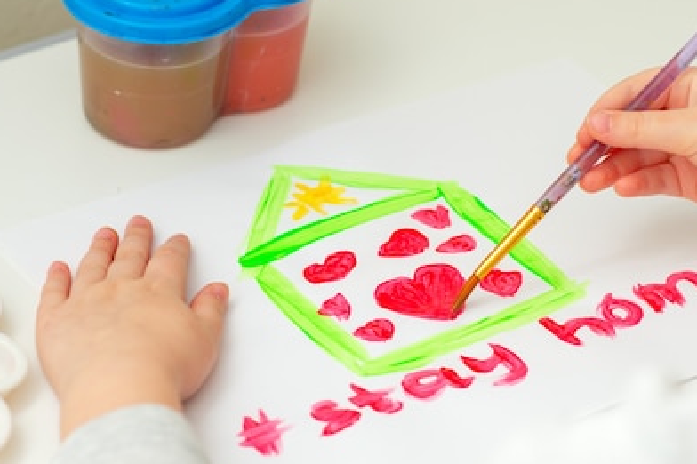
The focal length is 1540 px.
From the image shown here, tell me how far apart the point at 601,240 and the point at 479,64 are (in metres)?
0.20

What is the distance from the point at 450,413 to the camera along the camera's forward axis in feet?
2.53

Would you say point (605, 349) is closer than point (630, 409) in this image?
No

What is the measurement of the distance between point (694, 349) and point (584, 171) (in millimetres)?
132

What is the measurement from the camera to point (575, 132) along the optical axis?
3.24 feet

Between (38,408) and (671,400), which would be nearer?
(671,400)

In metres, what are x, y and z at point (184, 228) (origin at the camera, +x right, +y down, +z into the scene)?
(-0.09, 0.00, 0.89)

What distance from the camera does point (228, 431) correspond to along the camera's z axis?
0.76 m

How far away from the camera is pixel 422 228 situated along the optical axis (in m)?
0.90

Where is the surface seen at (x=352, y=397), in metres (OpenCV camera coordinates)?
(0.00, 0.08, 0.78)

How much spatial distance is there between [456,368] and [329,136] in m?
0.23

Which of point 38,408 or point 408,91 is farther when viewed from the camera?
point 408,91

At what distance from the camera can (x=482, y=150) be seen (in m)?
0.97

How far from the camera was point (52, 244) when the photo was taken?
88 centimetres

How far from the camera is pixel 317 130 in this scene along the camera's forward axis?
983 mm

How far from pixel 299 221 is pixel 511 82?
0.21 metres

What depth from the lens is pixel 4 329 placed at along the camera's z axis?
82 cm

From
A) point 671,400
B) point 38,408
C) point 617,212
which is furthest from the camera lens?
point 617,212

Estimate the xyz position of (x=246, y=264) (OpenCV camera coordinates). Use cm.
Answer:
(-6, 2, 87)

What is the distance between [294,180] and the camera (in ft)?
3.08

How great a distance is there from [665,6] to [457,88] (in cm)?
20

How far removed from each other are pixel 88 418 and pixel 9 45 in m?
0.55

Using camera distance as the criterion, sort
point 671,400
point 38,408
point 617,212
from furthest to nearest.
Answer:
point 617,212 → point 38,408 → point 671,400
